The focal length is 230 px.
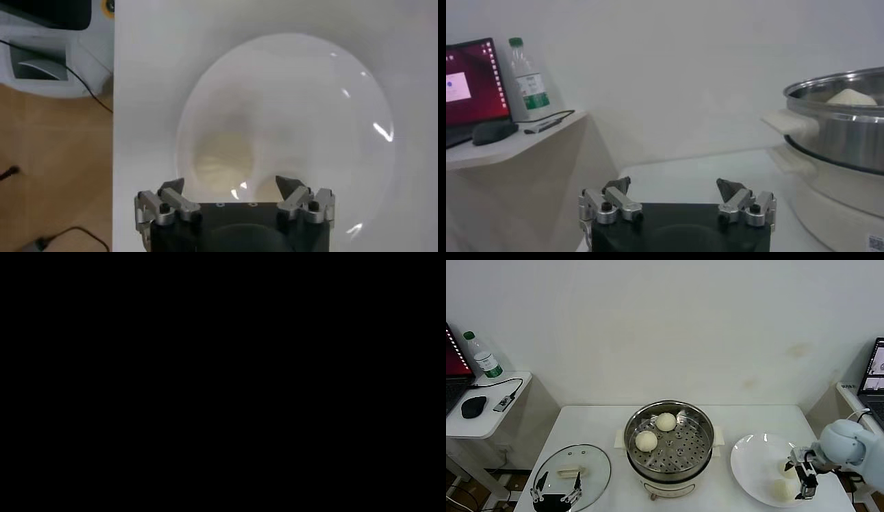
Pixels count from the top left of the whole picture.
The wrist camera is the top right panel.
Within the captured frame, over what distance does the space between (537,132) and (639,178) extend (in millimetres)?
291

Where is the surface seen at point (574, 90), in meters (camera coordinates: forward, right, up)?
(0.708, -0.288, 0.114)

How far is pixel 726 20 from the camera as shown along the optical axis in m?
0.599

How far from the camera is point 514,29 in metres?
0.678

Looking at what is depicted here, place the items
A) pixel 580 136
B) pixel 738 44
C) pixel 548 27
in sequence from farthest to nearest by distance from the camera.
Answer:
1. pixel 580 136
2. pixel 548 27
3. pixel 738 44

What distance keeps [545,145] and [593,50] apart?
0.374 metres

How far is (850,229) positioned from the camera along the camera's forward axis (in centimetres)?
28.4

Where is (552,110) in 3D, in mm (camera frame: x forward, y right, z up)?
(707, -361, 52)

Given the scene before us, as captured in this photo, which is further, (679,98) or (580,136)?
(580,136)

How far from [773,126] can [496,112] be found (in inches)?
31.97

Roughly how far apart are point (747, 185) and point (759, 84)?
0.291 meters

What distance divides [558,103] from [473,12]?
14.25 inches

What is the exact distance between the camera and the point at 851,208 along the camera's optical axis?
0.277m

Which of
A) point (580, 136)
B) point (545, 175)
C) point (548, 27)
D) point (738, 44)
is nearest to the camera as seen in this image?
point (738, 44)

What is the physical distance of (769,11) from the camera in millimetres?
581

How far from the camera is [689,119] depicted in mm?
684

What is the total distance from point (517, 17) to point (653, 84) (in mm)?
455

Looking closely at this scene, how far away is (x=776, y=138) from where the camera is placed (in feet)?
2.193

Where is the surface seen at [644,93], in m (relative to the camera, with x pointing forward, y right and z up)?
(0.681, -0.066, 0.101)

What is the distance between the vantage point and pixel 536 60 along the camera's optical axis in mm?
697

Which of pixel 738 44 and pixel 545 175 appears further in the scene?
pixel 545 175

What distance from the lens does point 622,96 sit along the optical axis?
0.693 metres

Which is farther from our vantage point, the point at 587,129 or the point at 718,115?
the point at 587,129
